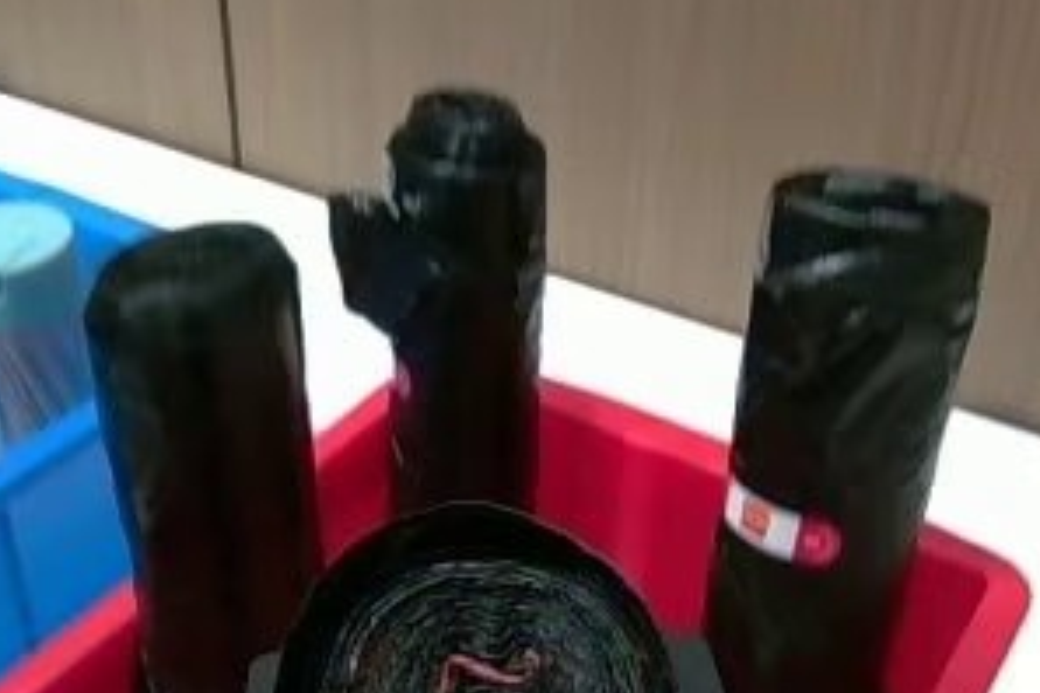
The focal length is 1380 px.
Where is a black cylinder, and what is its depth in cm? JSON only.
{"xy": [863, 295], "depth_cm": 27.5}
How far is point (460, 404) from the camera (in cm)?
35.1
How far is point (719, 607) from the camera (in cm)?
32.2
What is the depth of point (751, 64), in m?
0.495
